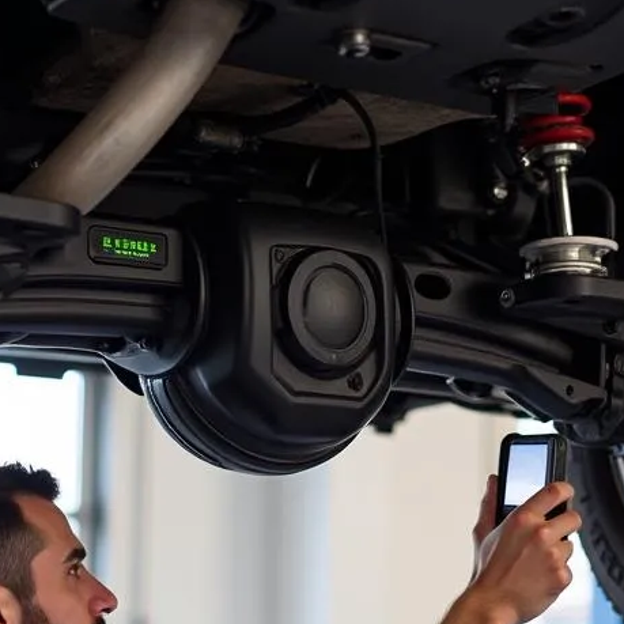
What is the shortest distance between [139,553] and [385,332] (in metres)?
5.62

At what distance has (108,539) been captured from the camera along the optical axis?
725 cm

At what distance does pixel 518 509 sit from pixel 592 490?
46 centimetres

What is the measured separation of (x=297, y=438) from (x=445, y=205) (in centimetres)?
41

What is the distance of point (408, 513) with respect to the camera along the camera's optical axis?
761 cm

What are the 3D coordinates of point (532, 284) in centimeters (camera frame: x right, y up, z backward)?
(23, 3, -189)

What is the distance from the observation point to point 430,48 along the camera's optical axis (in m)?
1.47

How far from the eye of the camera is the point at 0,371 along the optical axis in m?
7.24

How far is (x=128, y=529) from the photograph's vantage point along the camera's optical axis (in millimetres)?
7249

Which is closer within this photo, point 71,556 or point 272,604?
point 71,556

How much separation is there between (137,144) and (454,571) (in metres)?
6.45

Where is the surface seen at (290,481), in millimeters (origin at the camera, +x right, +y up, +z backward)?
(-93, -726, -7599)

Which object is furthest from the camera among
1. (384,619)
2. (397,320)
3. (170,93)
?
(384,619)

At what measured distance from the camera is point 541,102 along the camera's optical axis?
1.64 meters

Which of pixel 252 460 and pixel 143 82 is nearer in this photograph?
pixel 143 82

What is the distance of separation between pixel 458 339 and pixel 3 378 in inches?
218

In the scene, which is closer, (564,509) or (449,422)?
(564,509)

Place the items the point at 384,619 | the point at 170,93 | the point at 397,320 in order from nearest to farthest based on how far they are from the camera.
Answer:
1. the point at 170,93
2. the point at 397,320
3. the point at 384,619

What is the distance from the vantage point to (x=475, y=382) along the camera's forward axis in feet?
6.85

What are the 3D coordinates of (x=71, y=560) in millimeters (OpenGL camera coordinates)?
(-270, -279, -1990)

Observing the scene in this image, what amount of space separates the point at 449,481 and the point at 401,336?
5.96m

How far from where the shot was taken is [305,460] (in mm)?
1825

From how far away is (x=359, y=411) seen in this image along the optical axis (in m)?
1.74
